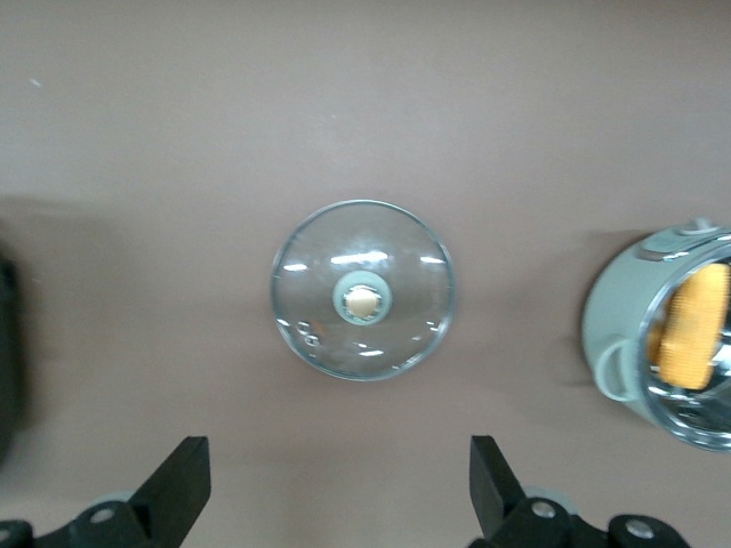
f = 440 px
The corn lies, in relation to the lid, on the right side of it in the image.
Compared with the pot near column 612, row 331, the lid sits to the left in the photo.
